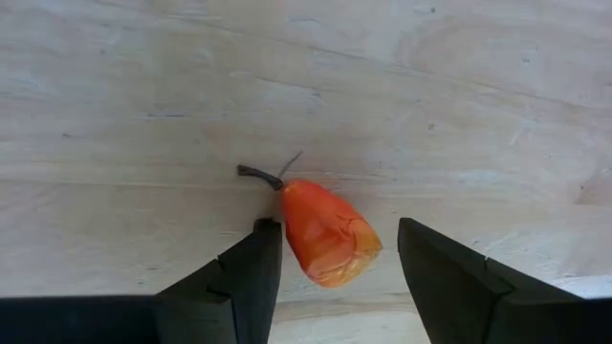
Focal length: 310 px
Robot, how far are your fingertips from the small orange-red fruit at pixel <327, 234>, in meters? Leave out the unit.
0.019
